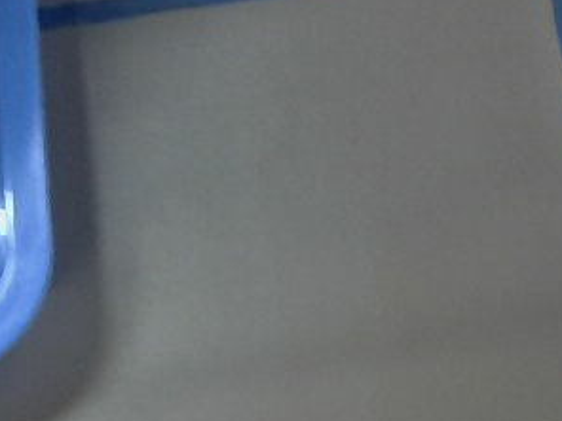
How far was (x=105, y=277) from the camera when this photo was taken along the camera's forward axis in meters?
0.289

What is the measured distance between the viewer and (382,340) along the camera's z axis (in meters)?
0.272

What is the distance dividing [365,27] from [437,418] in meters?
0.135

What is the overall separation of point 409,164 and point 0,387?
15.1 cm

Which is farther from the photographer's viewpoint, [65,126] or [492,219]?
[65,126]

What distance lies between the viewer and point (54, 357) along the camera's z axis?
282 millimetres

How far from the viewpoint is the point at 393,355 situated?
0.887 feet

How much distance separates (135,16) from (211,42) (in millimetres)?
30

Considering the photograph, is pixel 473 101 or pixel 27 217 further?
pixel 473 101

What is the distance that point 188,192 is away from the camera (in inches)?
11.65

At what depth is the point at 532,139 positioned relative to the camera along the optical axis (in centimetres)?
29.0

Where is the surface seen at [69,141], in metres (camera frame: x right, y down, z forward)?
(-0.073, -0.024, 0.306)

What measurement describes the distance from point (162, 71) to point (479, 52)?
0.109 m

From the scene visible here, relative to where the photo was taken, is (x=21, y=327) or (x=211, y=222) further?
(x=211, y=222)

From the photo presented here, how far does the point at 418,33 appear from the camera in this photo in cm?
30.7

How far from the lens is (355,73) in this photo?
30.5 centimetres

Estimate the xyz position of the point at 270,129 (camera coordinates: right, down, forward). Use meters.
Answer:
(-0.004, -0.027, 0.301)

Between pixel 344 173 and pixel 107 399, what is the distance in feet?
0.347

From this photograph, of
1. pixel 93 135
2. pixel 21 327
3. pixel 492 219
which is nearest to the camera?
pixel 21 327

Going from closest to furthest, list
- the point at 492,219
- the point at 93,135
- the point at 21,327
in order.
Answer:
the point at 21,327 → the point at 492,219 → the point at 93,135

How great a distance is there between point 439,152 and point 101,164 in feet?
0.372

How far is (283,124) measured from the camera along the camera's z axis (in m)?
0.301

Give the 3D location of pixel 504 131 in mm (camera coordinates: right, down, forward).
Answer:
(73, -26, 292)
